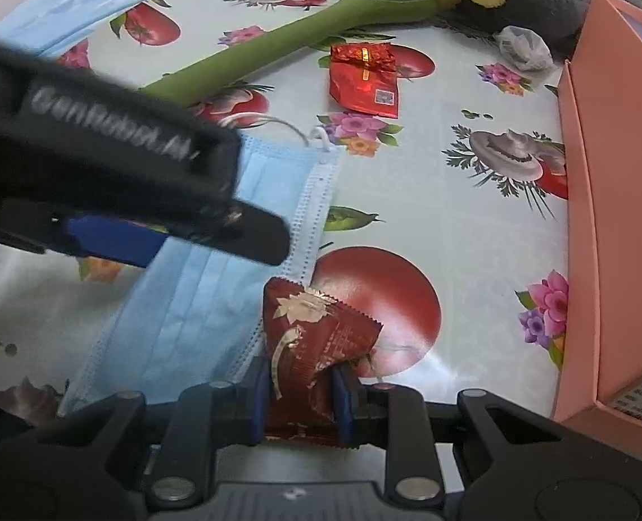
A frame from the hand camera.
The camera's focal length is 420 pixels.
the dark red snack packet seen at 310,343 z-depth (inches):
5
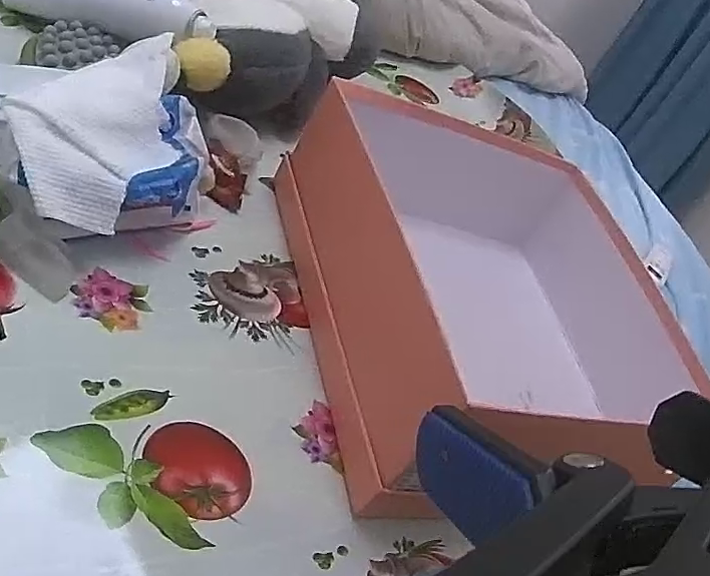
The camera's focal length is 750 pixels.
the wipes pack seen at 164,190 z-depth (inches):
20
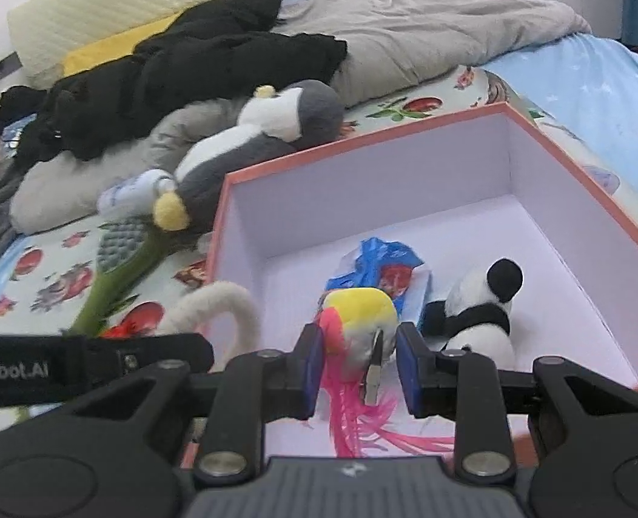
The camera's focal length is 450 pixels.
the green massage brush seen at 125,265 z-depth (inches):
22
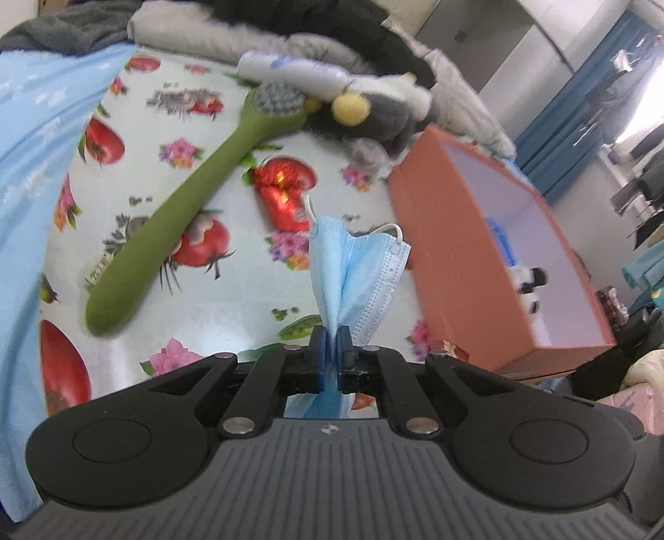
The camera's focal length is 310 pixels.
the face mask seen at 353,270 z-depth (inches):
7
